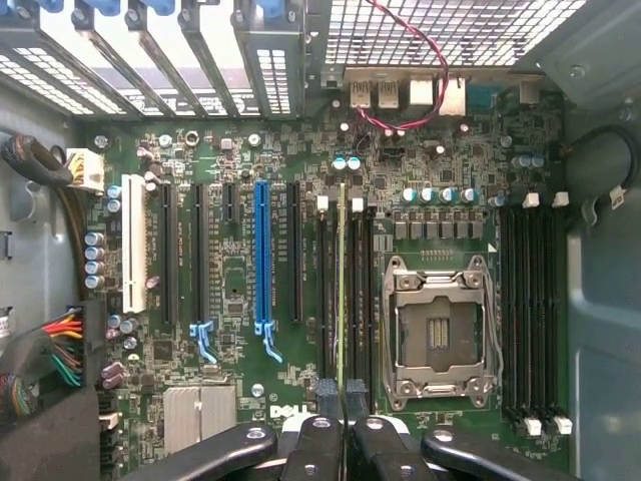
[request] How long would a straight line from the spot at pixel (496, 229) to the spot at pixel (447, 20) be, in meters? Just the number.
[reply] 0.142
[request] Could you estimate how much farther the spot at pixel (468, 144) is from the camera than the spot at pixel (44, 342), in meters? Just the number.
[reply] 0.065
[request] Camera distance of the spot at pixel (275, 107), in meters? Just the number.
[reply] 0.240
